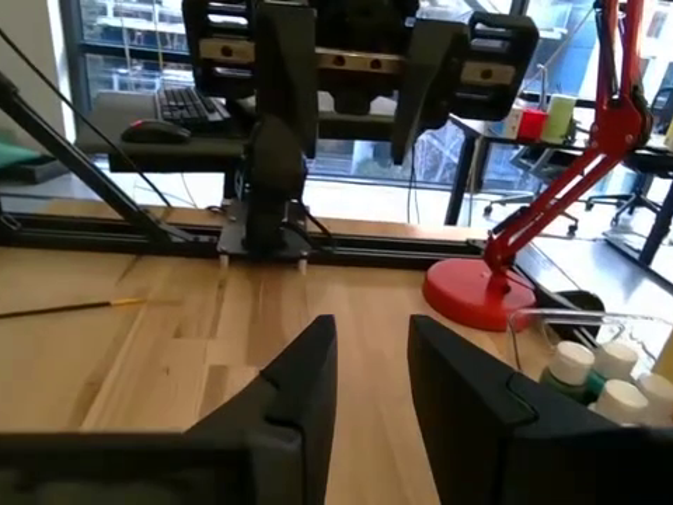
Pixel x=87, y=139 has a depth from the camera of 825mm.
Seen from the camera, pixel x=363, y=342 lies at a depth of 496mm.
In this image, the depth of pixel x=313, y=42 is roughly 217mm.
